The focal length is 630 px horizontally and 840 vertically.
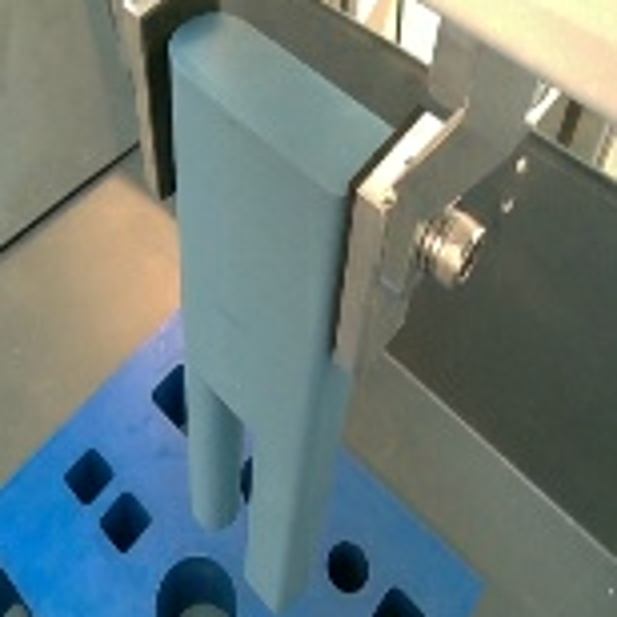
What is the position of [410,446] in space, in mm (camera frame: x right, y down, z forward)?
(69, 72, 436)

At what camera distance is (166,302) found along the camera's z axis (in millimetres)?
483

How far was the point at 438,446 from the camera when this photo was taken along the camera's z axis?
43.8 centimetres

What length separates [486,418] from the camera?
0.437m

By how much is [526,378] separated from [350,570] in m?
0.148

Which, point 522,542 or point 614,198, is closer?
point 614,198

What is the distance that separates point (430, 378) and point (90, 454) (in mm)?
239

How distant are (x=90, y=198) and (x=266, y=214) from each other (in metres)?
0.453

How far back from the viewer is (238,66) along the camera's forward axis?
12.7 cm

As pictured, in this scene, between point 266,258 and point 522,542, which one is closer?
point 266,258

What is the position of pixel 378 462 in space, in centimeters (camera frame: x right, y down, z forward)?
(4.6, 7.9, 42.6)

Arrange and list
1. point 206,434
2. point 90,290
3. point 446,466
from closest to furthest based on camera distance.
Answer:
point 206,434, point 446,466, point 90,290

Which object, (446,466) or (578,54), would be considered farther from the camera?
(446,466)

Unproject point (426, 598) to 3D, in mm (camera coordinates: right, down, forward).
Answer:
(62, 115, 330)

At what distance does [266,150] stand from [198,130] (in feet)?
0.065

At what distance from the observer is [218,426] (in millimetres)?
192

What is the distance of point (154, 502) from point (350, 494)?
112 mm

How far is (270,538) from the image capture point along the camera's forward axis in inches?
7.42

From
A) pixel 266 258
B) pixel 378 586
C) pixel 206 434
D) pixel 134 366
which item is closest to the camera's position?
pixel 266 258

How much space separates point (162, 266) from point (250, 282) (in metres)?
0.379

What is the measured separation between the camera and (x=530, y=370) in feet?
1.334

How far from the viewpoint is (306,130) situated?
11.9cm

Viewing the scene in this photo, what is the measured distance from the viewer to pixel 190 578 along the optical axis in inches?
13.44
